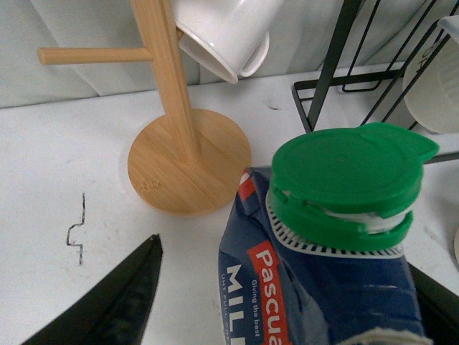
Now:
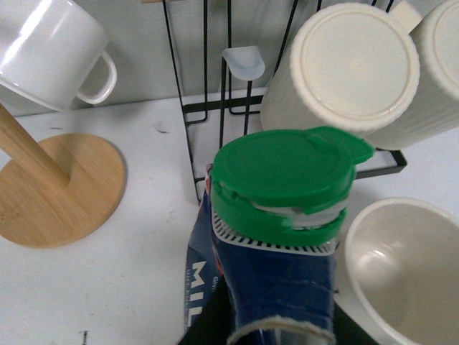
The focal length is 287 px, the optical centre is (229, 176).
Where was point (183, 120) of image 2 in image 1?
[293, 97]
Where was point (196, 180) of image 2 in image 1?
hidden
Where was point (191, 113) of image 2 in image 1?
[302, 90]
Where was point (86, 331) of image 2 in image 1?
hidden
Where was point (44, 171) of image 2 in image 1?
[191, 142]
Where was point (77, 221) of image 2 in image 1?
[216, 191]
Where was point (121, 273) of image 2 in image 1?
hidden
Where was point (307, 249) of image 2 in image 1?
on the gripper
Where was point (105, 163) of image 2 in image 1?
[230, 137]
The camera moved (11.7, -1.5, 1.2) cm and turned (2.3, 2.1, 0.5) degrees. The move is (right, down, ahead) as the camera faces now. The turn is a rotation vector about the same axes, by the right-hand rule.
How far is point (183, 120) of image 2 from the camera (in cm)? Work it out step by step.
Same point in image 1: (293, 97)
Lens distortion: small
Without the rotation = (293, 97) rotated by (-2.3, -2.1, -0.5) degrees = (281, 109)
Disparity in x = 281 - 183 = 98 px
Pixels from centre = 281 - 229 = 52 px
Depth = (focal length × move right - pixels from centre × move ahead) / disparity = (287 × 11.7 - 52 × 1.2) / 98 = (3357.9 - 62.4) / 98 = 3295.5 / 98 = 33.6 cm
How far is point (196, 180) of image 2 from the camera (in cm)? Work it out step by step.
Same point in image 1: hidden, so can't triangulate
Depth by eye ≈ 29.6 cm
